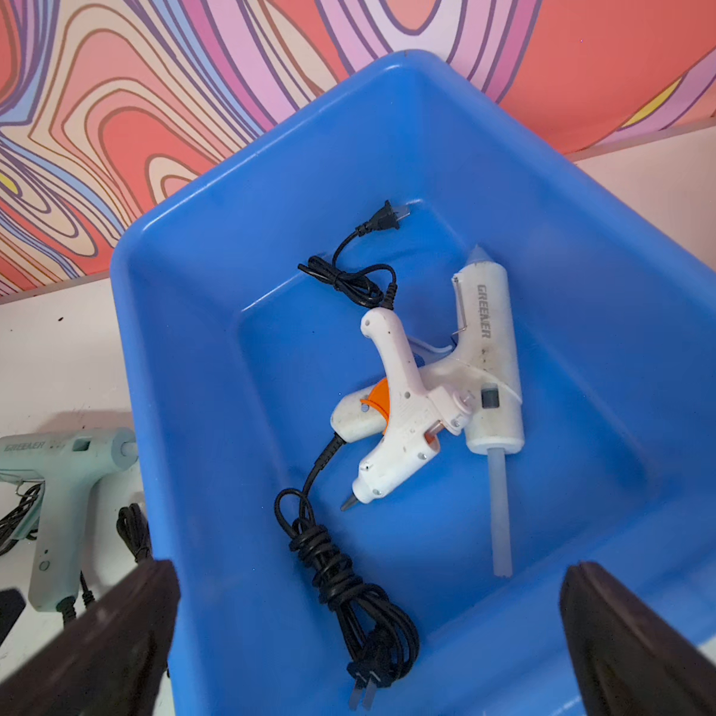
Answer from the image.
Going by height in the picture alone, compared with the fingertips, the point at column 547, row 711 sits lower.
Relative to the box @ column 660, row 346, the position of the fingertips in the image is lower.
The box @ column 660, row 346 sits 210 mm from the gripper's fingertips.
